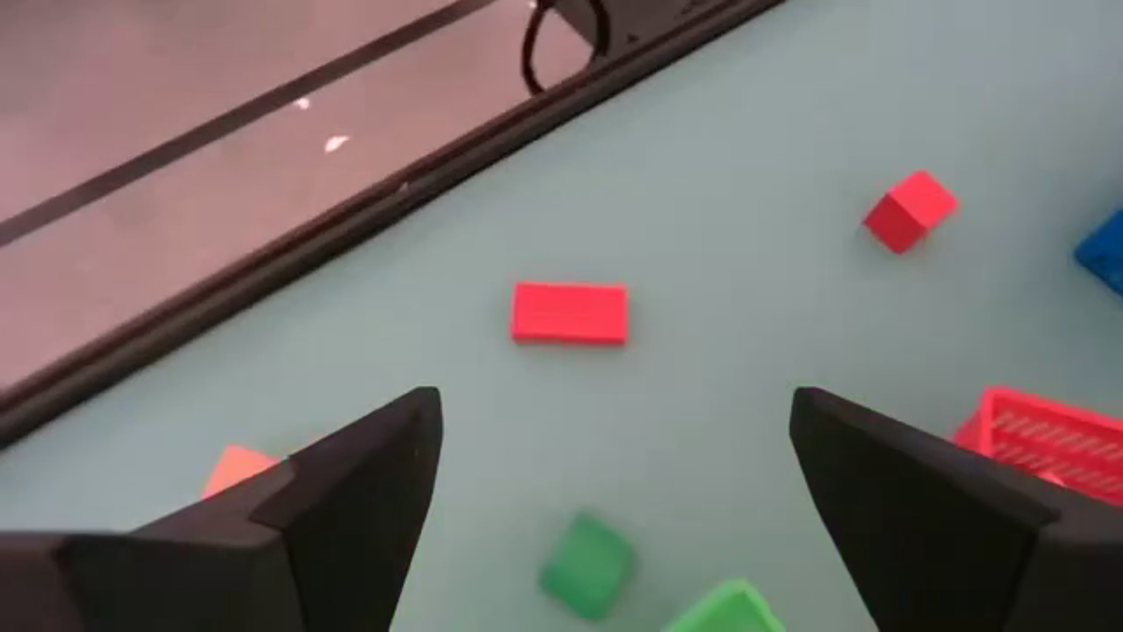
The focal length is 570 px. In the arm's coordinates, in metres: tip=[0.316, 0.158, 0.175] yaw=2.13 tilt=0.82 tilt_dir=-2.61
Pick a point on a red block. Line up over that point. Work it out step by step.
Red block: at (915, 208)
Spot straight below the gripper: (578, 527)
Error right in the picture ≈ 0.185 m
Error up in the picture ≈ 0.163 m
Picture right, in the arm's axes = (cos(yaw), sin(yaw)) = (cos(2.13), sin(2.13)) = (-0.531, 0.848)
Picture up, in the arm's axes = (-sin(yaw), cos(yaw)) = (-0.848, -0.531)
Move = error right × picture right + error up × picture up = 0.185 × (-0.531, 0.848) + 0.163 × (-0.848, -0.531) = (-0.236, 0.070) m
Goal = tip + move = (0.316, 0.158) + (-0.236, 0.070) = (0.080, 0.228) m
Distance to move = √((-0.236)² + 0.070²) = 0.246 m
Already lined up (within 0.02 m)? 0.246 ≥ 0.02, so no
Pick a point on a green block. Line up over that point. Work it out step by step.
Green block: at (586, 571)
Spot straight below the gripper: (578, 527)
Error right in the picture ≈ 0.004 m
Error up in the picture ≈ -0.018 m
Picture right, in the arm's axes = (cos(yaw), sin(yaw)) = (cos(2.13), sin(2.13)) = (-0.531, 0.848)
Picture up, in the arm's axes = (-sin(yaw), cos(yaw)) = (-0.848, -0.531)
Move = error right × picture right + error up × picture up = 0.004 × (-0.531, 0.848) + (-0.018) × (-0.848, -0.531) = (0.013, 0.013) m
Goal = tip + move = (0.316, 0.158) + (0.013, 0.013) = (0.329, 0.171) m
Distance to move = √(0.013² + 0.013²) = 0.018 m
Already lined up (within 0.02 m)? 0.018 < 0.02, so yes
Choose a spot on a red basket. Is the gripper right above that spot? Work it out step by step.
Red basket: at (1039, 436)
Spot straight below the gripper: (578, 527)
Error right in the picture ≈ 0.200 m
Error up in the picture ≈ 0.034 m
Picture right, in the arm's axes = (cos(yaw), sin(yaw)) = (cos(2.13), sin(2.13)) = (-0.531, 0.848)
Picture up, in the arm's axes = (-sin(yaw), cos(yaw)) = (-0.848, -0.531)
Move = error right × picture right + error up × picture up = 0.200 × (-0.531, 0.848) + 0.034 × (-0.848, -0.531) = (-0.135, 0.152) m
Goal = tip + move = (0.316, 0.158) + (-0.135, 0.152) = (0.181, 0.310) m
Distance to move = √((-0.135)² + 0.152²) = 0.203 m
Lined up (within 0.02 m)? 0.203 ≥ 0.02, so no
